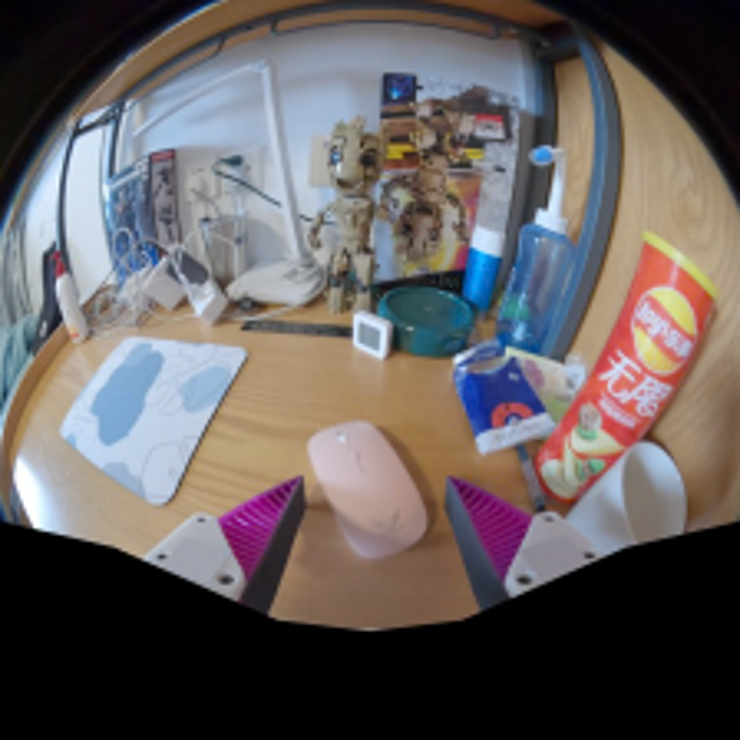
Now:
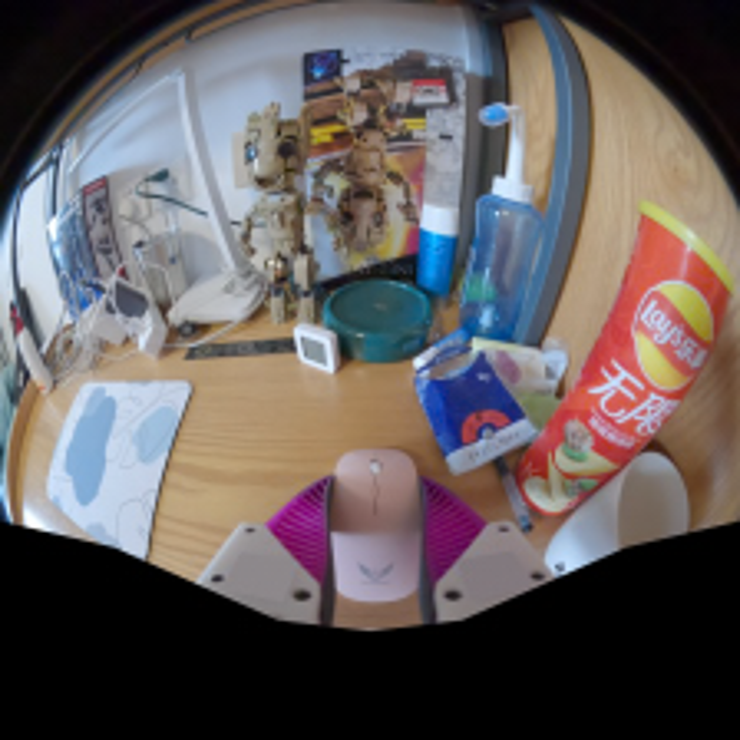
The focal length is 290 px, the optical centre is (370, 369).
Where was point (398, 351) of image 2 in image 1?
[441, 349]
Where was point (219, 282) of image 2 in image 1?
[281, 268]
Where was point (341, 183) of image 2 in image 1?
[406, 197]
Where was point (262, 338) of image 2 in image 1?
[319, 322]
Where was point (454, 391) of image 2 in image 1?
[487, 384]
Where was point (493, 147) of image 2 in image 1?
[539, 183]
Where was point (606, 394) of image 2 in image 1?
[612, 378]
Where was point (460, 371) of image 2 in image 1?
[494, 370]
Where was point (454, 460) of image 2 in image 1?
[483, 440]
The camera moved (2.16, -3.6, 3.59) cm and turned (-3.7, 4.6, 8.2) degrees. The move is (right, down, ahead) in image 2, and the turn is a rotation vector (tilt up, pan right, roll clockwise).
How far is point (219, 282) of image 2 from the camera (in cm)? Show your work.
Match in image 1: (281, 268)
Lens distortion: too large to triangulate
Depth ≈ 39.5 cm
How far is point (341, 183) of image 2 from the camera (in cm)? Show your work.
Match in image 1: (406, 197)
Lens distortion: too large to triangulate
Depth ≈ 29.4 cm
